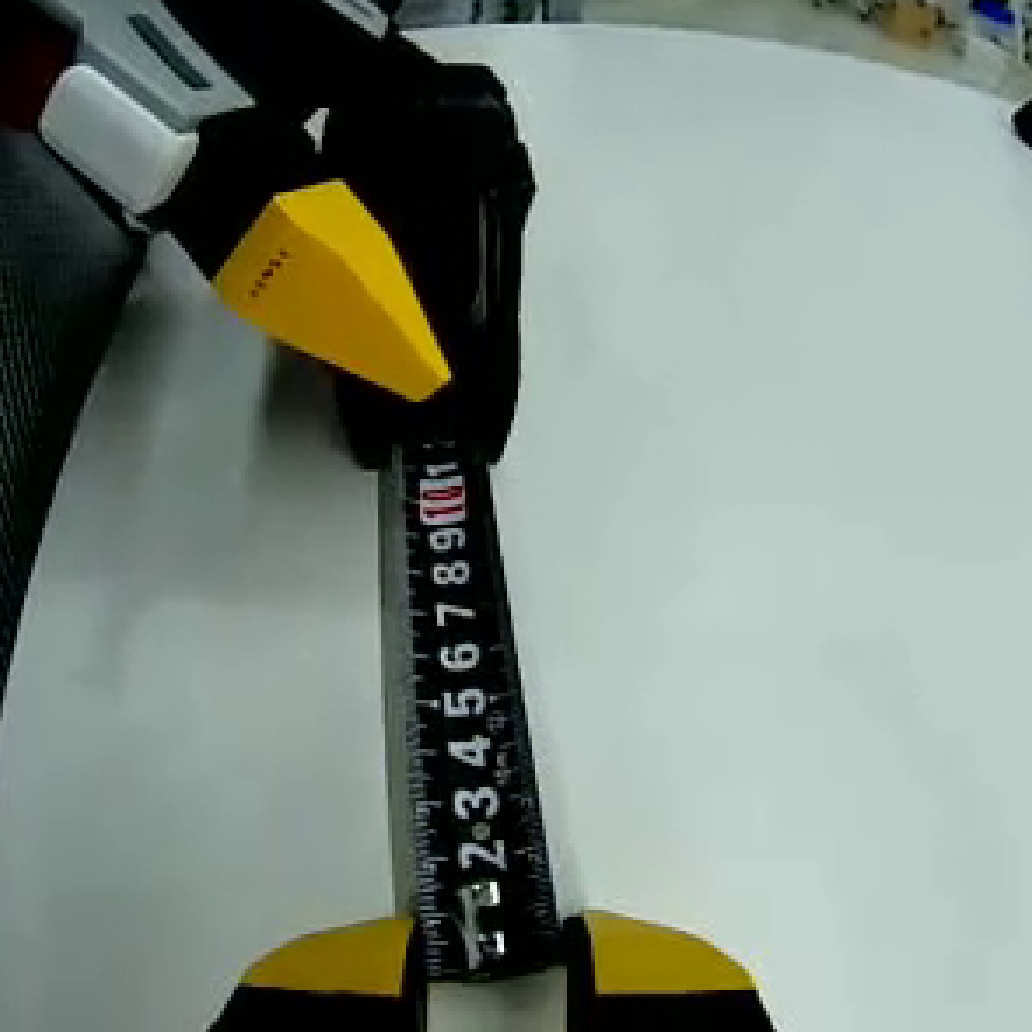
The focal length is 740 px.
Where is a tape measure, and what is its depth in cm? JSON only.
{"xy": [470, 806], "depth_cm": 12.3}
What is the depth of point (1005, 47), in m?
2.852
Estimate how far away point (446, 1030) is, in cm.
11.4
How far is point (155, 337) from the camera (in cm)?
21.9
